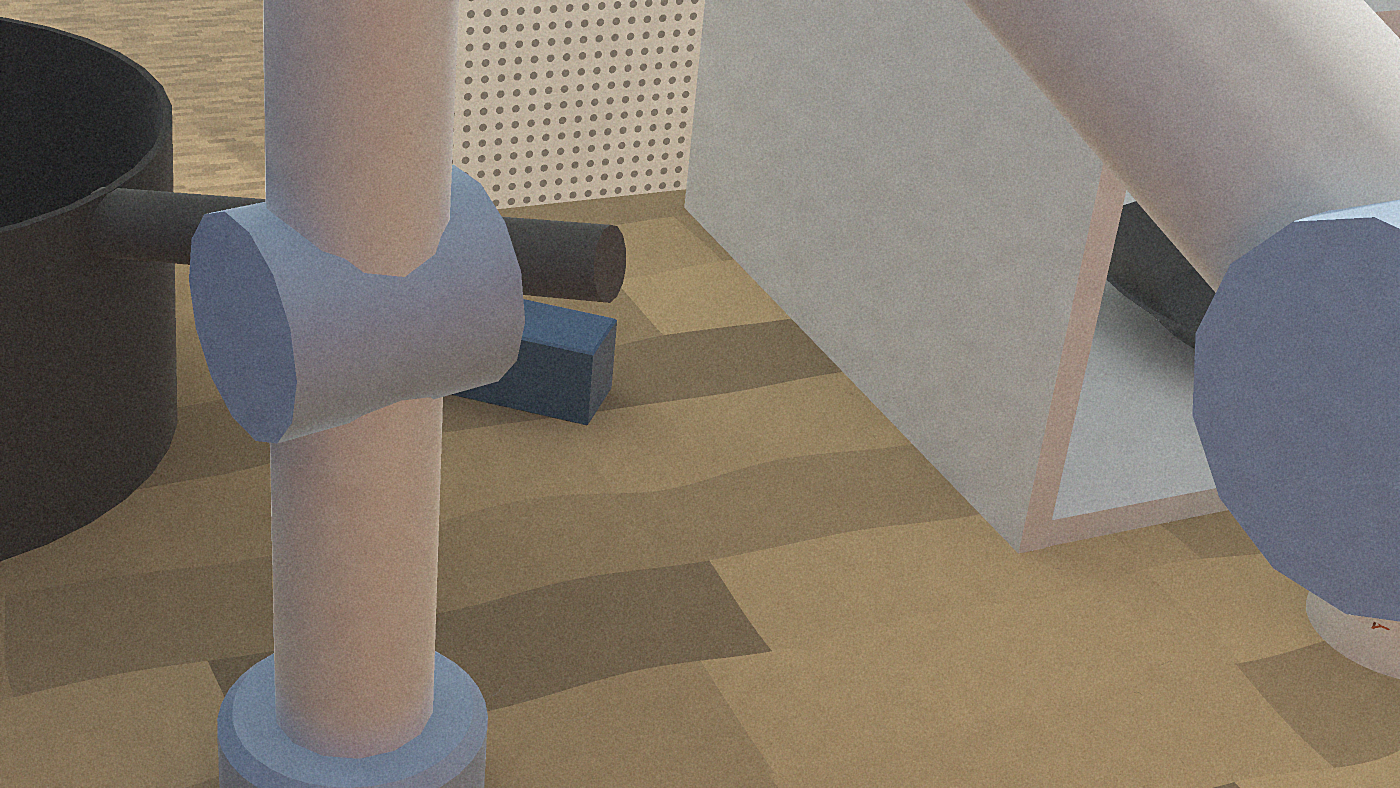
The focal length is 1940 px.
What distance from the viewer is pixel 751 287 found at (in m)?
0.829

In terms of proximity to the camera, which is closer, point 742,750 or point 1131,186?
point 1131,186

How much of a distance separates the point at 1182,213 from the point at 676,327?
1.730 ft

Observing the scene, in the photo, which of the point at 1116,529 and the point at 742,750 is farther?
the point at 1116,529

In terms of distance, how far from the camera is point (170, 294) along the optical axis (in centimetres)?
65.9

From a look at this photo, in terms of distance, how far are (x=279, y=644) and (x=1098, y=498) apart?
1.039 ft

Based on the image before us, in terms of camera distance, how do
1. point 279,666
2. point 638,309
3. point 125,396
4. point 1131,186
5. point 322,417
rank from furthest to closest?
point 638,309 > point 125,396 > point 279,666 > point 322,417 > point 1131,186

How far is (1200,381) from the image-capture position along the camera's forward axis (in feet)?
0.886

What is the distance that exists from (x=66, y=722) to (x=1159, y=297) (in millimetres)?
481

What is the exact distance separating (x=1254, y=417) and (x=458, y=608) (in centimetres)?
39.1

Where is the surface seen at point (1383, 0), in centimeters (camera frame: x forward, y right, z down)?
(62.8, 22.1, -12.7)

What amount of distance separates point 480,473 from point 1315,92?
1.516 ft

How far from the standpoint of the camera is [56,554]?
62.2 cm

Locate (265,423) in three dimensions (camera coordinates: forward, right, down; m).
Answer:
(0.443, -0.099, 0.007)

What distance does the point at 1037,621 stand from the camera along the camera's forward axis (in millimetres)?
641

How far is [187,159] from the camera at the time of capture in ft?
7.663

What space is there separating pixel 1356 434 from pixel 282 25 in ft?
0.806

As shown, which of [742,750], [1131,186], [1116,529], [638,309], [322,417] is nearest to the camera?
[1131,186]

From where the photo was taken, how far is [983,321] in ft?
2.212

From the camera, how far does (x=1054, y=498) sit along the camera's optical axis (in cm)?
66.8

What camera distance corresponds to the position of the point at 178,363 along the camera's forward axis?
731 millimetres

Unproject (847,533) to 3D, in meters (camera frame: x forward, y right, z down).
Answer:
(0.675, 0.051, 0.049)

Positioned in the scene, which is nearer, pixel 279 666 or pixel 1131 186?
pixel 1131 186
